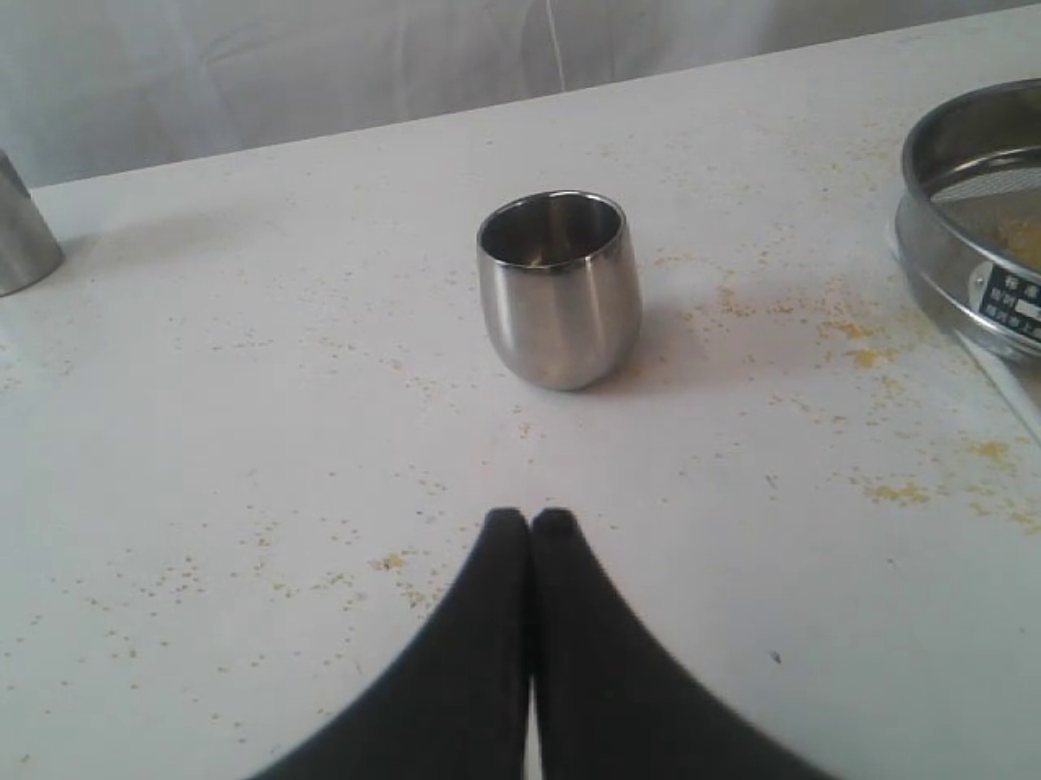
The width of the small steel cup at x=558, y=333 is 0.068m.
The distance from the sieve at x=970, y=207 to the small steel cup at x=558, y=333 is 0.255m.
In terms of distance to the camera, between the small steel cup at x=558, y=333 and the sieve at x=970, y=207 the larger belongs to the sieve.
